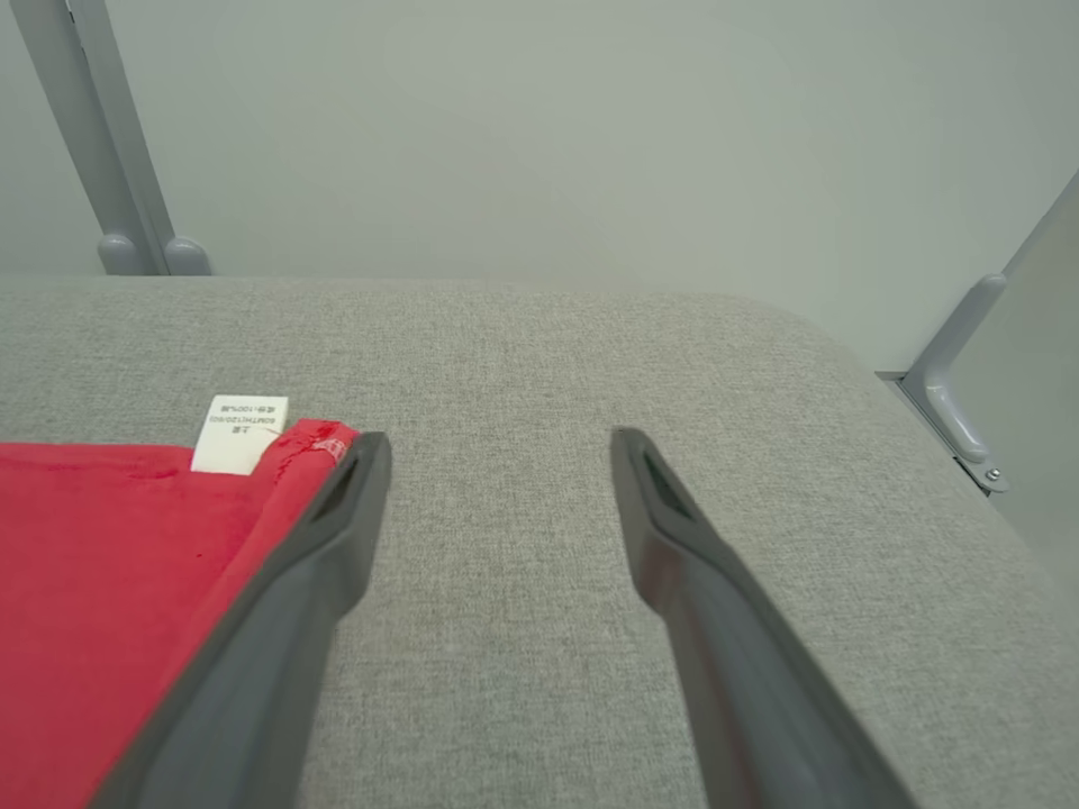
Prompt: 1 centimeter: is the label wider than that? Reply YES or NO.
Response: YES

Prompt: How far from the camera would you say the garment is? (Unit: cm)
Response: It's 15.6 centimeters away.

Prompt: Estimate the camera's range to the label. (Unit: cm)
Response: Its depth is about 20.4 centimeters.

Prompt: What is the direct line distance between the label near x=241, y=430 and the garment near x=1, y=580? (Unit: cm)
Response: I get 8.1 centimeters.

